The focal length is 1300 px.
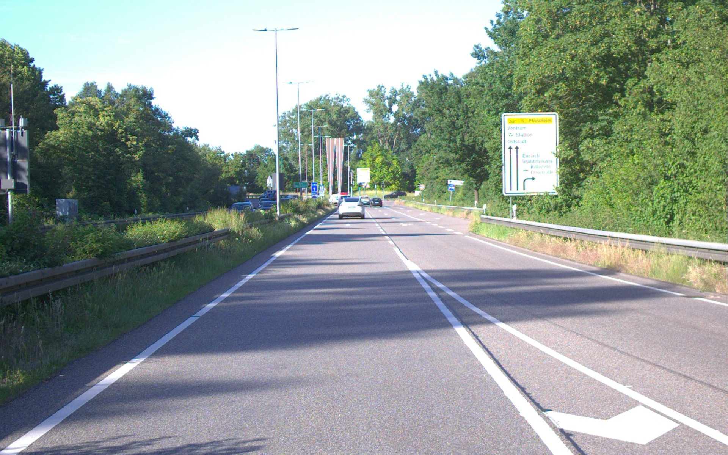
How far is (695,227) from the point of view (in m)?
26.7

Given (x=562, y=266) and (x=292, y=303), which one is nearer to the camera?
(x=292, y=303)

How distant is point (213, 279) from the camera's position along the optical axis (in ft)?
79.4

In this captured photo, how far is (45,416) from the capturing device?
935cm

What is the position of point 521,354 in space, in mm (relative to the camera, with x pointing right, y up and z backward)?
(1661, -1352, -13450)

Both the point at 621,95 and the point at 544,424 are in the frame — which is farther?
the point at 621,95

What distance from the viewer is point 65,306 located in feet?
52.2

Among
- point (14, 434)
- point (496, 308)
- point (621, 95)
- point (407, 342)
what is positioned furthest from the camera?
point (621, 95)

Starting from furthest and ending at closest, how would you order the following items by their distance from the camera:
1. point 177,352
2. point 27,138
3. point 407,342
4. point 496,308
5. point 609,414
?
point 27,138 > point 496,308 > point 407,342 > point 177,352 > point 609,414

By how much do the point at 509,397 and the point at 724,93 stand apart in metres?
22.8

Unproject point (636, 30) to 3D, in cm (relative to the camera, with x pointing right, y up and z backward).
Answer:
(981, 680, -4629)

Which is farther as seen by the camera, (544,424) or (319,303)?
(319,303)

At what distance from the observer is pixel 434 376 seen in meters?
11.8

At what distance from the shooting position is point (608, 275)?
89.6 ft

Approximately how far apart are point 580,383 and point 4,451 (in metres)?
5.23

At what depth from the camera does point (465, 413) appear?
9.67 meters

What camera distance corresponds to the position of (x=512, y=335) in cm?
1532

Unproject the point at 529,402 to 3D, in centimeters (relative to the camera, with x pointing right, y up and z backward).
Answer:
(132, -141, -1021)

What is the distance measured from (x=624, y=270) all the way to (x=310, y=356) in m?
15.6

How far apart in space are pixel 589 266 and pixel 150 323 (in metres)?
16.3

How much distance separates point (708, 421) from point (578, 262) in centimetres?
2284

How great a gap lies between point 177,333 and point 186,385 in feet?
14.0

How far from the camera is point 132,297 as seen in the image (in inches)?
691
